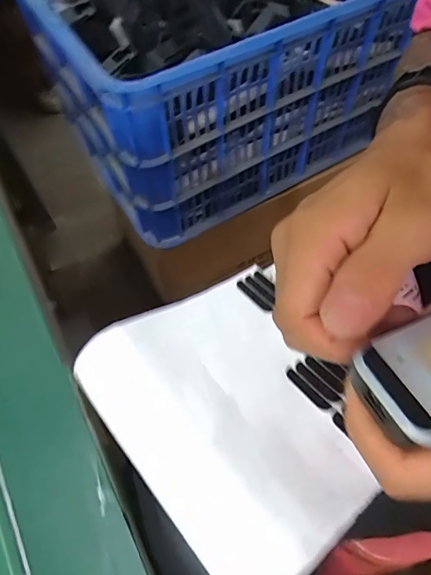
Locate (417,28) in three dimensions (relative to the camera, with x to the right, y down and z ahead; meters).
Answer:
(0.160, -0.205, 0.342)

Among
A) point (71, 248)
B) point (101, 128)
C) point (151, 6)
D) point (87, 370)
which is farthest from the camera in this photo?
point (71, 248)

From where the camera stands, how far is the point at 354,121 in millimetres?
723

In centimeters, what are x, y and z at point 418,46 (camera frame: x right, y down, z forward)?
(15.5, -18.4, 33.0)

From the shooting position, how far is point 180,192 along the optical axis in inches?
24.90

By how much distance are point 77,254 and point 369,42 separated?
0.844m

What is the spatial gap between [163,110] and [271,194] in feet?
1.003

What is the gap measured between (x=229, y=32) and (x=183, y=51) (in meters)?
0.106

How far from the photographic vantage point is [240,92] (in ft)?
1.805

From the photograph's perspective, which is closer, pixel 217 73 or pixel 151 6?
pixel 217 73

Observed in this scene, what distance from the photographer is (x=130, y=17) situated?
1.828ft

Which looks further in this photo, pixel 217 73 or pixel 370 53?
pixel 370 53

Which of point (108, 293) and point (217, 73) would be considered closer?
point (217, 73)

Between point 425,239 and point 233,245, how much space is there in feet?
2.532

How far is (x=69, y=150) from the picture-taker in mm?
1252

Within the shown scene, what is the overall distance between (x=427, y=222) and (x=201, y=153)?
0.465m

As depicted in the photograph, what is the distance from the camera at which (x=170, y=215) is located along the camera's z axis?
674 mm

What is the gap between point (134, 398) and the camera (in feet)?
0.871

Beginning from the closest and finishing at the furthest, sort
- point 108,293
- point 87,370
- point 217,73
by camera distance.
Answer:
point 87,370 < point 217,73 < point 108,293

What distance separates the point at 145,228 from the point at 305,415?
1.576ft

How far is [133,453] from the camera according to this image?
24.7cm

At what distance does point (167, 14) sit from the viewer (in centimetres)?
56.2

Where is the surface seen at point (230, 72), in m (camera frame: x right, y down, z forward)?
(0.017, -0.247, 0.502)
